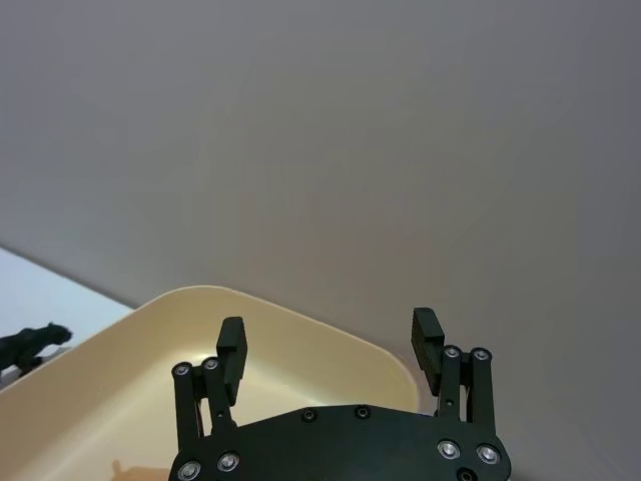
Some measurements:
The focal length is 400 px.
closer one (the surface at column 533, row 361, the surface at column 239, row 330) - the surface at column 239, row 330
closer one (the surface at column 79, row 132, the surface at column 366, row 90) - the surface at column 366, row 90
closer one (the surface at column 484, row 447, the surface at column 47, row 444) - the surface at column 484, row 447
